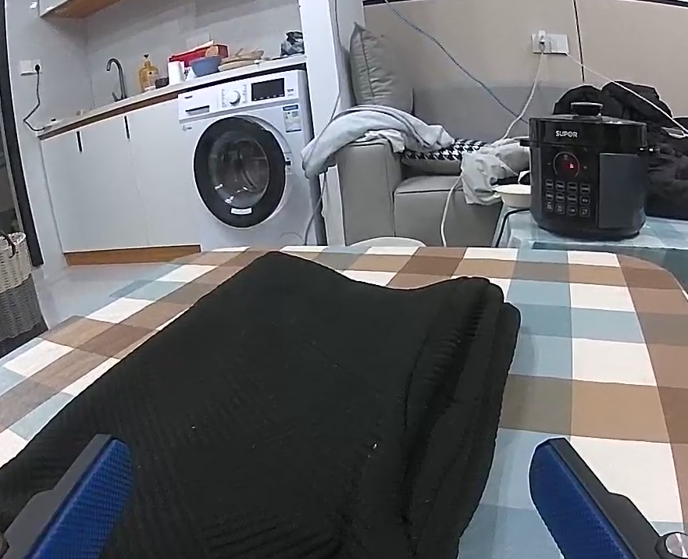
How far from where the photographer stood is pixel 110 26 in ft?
8.286

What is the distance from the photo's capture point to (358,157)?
1.633 metres

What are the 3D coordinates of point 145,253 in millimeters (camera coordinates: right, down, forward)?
(-1059, -151, 2410)

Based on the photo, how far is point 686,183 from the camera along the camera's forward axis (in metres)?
1.021

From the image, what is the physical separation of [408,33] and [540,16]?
684 millimetres

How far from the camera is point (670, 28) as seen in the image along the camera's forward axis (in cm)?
178.6

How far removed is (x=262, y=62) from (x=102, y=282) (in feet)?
4.284

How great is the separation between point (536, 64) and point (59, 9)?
2784mm

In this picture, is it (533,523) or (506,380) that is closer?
(533,523)

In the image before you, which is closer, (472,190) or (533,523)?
(533,523)

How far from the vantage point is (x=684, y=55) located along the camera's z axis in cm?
180.6

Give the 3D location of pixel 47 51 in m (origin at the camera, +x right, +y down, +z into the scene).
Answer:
(-1.849, -1.480, 2.349)

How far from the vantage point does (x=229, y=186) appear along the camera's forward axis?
2.061 metres

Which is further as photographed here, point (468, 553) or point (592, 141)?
point (592, 141)

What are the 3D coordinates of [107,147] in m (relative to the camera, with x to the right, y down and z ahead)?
(-1.259, -0.725, 2.278)

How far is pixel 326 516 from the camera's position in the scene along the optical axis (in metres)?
0.187

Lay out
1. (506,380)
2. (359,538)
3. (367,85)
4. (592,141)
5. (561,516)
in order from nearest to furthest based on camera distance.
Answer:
(561,516) < (359,538) < (506,380) < (592,141) < (367,85)

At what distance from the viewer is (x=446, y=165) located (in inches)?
69.41

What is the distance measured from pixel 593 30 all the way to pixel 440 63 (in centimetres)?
83.5

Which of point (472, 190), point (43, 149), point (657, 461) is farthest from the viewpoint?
point (43, 149)

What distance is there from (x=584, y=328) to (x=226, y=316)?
0.292m

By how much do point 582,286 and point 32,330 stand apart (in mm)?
1558

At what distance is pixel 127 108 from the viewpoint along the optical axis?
85.38 inches
